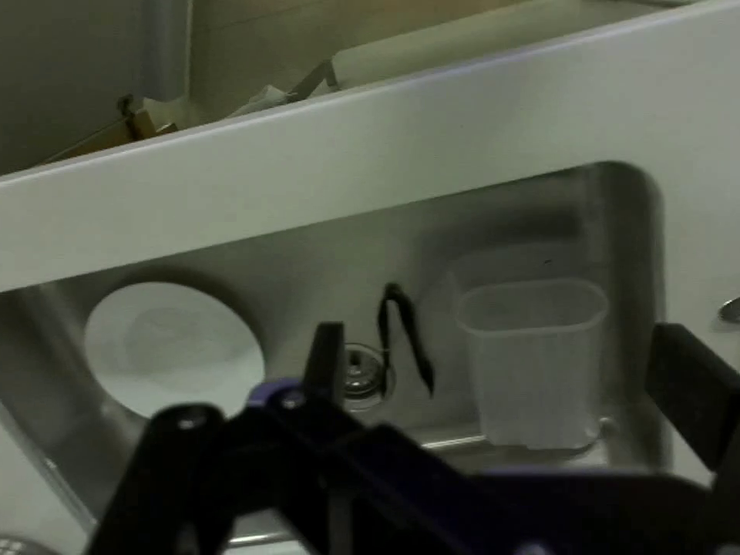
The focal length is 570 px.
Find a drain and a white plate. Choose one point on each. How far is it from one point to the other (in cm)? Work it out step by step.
Drain: pixel (358, 375), depth: about 76.8 cm
White plate: pixel (173, 348), depth: about 74.2 cm
Offset in the image plane: about 24.4 cm
Depth offset = 76.8 - 74.2 = 2.6 cm
Total distance = sqrt(offset in the image plane^2 + depth offset^2) = sqrt(24.4^2 + 2.6^2) = 24.5 cm
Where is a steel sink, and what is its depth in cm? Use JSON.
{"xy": [331, 258], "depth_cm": 68.2}
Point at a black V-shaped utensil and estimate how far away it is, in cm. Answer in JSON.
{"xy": [395, 295], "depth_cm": 70.4}
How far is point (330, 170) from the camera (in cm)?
49.4
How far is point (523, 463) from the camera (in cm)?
77.1
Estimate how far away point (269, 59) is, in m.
1.331
